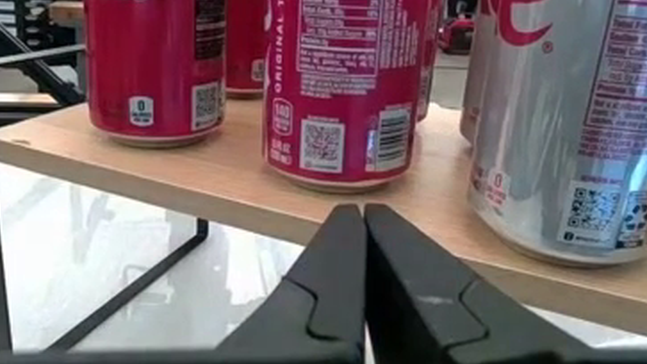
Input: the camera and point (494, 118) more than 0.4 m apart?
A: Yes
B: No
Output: B
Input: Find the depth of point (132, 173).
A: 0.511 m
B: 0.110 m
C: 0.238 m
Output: C
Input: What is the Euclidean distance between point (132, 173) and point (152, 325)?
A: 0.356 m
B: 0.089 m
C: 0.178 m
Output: C
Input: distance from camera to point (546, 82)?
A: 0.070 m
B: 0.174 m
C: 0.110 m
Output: B
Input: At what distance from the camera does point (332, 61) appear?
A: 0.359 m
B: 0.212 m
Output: B
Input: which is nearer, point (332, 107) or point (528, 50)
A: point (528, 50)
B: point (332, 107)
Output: A
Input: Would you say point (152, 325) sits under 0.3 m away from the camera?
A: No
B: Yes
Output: A
